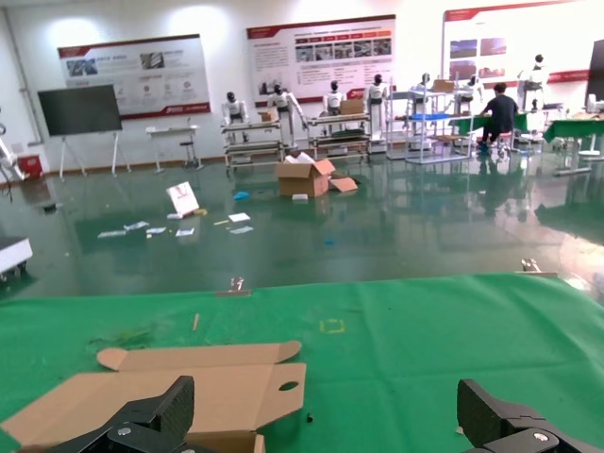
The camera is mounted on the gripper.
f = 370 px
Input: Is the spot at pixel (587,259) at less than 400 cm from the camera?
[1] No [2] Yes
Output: [2] Yes
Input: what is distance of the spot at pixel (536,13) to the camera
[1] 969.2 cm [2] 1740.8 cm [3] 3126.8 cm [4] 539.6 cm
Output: [4] 539.6 cm
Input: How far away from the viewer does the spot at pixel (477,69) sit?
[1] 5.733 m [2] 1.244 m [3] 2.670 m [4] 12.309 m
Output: [1] 5.733 m
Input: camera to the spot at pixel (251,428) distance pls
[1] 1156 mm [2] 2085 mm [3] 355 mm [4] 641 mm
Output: [3] 355 mm
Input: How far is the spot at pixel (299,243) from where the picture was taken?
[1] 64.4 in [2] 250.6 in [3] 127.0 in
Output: [3] 127.0 in
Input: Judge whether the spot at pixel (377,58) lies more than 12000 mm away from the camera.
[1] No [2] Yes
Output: [1] No
